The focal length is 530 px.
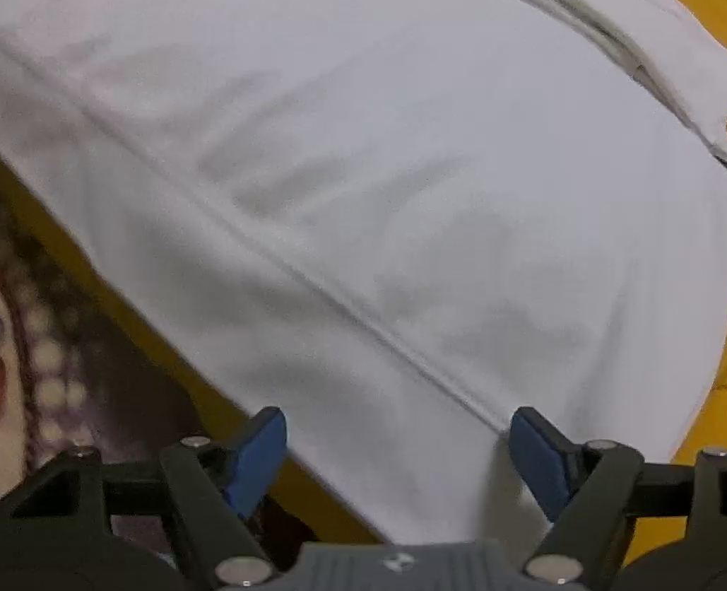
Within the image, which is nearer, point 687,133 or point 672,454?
point 672,454

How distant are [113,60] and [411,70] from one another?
0.146 metres

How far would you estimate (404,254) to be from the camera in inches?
7.41

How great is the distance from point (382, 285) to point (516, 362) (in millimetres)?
54

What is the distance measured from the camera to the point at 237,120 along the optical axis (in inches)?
8.02

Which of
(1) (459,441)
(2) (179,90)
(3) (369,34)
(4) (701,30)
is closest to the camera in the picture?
(1) (459,441)

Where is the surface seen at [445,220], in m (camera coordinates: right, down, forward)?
(0.031, -0.029, 0.199)

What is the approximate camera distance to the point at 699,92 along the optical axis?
0.345 meters

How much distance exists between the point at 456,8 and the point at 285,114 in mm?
169

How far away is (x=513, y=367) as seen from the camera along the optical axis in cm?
17.7

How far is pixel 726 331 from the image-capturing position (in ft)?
0.686

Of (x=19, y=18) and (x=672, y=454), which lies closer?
(x=672, y=454)

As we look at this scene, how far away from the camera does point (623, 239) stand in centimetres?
21.5

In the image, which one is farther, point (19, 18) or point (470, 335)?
point (19, 18)

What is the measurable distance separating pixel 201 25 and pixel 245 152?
89 mm

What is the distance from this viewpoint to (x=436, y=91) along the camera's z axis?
24.0 cm

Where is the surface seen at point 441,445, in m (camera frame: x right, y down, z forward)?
(0.022, 0.043, 0.144)

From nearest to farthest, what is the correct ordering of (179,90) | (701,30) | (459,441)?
(459,441), (179,90), (701,30)

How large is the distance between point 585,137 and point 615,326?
11.3 centimetres

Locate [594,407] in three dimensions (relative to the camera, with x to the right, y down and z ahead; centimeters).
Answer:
(8.4, 4.2, 17.7)

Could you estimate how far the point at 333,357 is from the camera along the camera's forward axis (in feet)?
0.500

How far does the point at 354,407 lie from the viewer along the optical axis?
0.487 feet

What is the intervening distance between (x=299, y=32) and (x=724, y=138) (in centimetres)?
30.4
